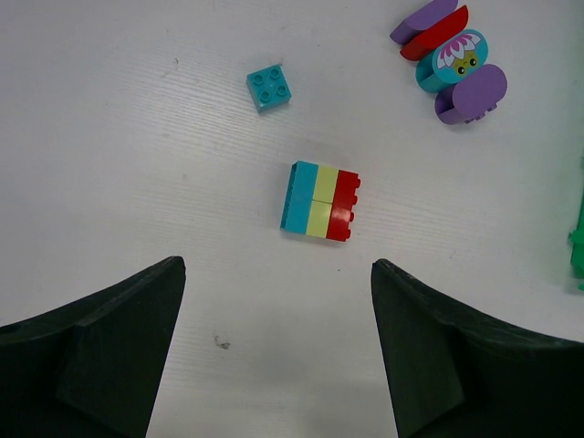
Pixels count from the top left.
**Range to the red lego seen at (449, 26) in metres?**
0.331 meters

**Confirm or deny: the small teal brick seen at (266, 84) is wider than 0.018 meters. Return a boolean.**
True

**For this image, determine the depth of the small teal brick seen at (266, 84). [metres]**
0.318 meters

